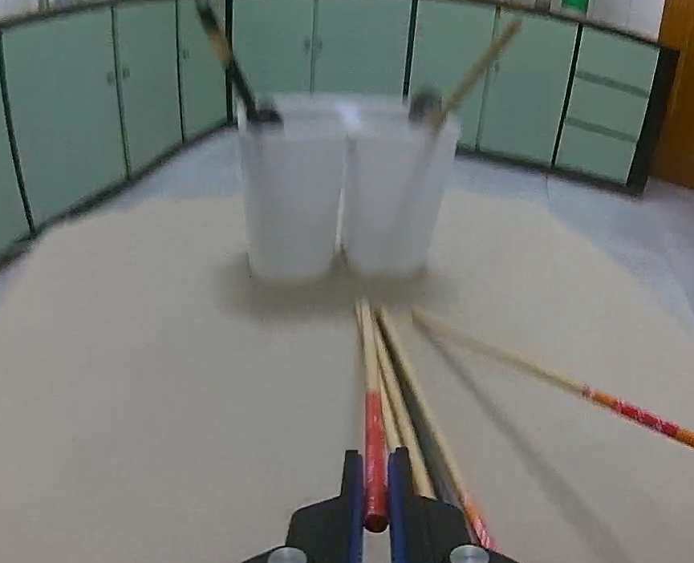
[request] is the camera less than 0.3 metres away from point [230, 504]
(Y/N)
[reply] Y
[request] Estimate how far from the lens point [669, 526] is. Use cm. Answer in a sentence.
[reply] Point [669, 526] lies at roughly 20 centimetres from the camera.
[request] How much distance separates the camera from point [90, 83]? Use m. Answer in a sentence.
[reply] Measured from the camera, point [90, 83] is 1.49 metres away.
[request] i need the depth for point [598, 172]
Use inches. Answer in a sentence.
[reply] Looking through the camera, point [598, 172] is about 81 inches away.
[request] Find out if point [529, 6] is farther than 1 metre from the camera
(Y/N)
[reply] Y
